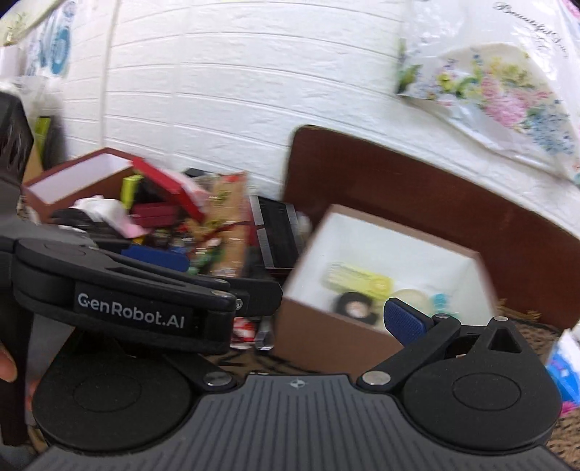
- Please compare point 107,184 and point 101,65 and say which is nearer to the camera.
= point 107,184
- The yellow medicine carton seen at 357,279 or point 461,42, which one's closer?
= point 461,42
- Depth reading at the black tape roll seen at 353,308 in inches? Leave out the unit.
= 16.2
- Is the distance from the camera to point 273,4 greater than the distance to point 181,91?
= No
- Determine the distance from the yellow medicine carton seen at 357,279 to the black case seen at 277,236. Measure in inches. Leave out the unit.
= 6.4
